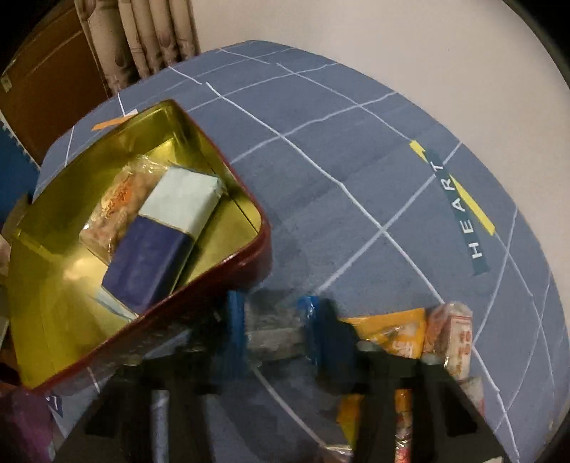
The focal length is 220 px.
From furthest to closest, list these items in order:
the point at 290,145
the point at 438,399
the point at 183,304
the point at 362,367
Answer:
the point at 290,145 → the point at 183,304 → the point at 362,367 → the point at 438,399

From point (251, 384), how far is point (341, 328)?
0.211ft

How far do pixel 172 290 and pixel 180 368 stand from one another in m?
0.071

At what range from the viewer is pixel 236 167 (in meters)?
0.171

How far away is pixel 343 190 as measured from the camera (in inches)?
6.37

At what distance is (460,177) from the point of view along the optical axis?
17.7 centimetres

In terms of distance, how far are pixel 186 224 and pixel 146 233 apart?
0.031 meters

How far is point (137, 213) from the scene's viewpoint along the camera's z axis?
5.33 inches

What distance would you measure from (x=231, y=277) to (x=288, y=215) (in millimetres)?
70

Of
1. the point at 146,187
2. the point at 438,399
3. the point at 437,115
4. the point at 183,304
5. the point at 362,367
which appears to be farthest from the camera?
the point at 437,115

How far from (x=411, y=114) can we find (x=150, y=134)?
318 mm

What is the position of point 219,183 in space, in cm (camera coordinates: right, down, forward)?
(-4.2, -4.3, 14.2)

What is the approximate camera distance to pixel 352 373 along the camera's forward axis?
2.64 inches

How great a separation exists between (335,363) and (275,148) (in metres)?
0.172

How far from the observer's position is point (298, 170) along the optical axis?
0.555ft

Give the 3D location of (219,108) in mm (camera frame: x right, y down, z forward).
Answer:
(-72, -163, 213)

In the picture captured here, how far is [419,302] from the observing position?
127mm

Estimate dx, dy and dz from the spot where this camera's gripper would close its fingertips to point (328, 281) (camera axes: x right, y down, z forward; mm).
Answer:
(29, -14, 4)

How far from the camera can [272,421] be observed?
98 mm

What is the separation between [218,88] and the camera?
9.24 inches

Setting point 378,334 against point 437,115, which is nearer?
point 378,334

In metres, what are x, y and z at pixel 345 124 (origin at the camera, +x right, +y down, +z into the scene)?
(0.068, -0.129, 0.199)

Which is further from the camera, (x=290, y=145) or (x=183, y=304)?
(x=290, y=145)

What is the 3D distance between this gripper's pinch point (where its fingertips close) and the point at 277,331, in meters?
0.032

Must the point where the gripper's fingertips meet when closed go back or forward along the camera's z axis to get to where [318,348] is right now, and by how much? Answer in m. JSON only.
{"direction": "back", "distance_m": 0.044}

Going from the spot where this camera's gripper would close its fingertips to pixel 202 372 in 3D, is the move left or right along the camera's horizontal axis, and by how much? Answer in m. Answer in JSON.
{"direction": "left", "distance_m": 0.030}

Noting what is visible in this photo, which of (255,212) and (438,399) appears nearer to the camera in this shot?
(438,399)
